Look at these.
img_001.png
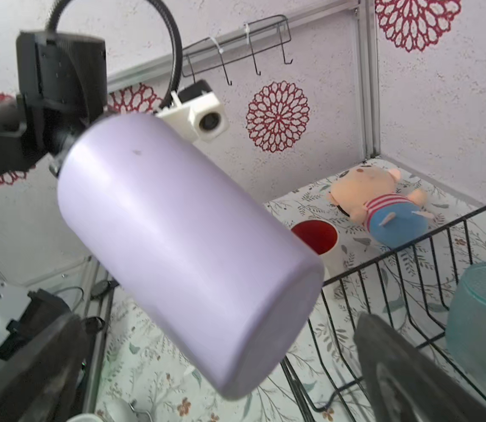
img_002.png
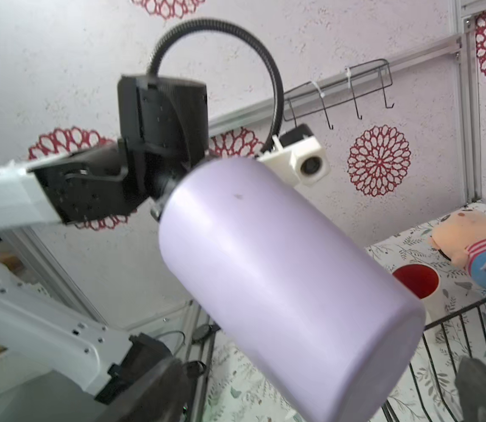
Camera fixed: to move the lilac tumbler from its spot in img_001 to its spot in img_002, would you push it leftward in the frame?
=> No.
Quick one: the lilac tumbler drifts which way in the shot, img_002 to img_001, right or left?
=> Left.
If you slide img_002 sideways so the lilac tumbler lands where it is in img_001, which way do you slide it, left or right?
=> Left.
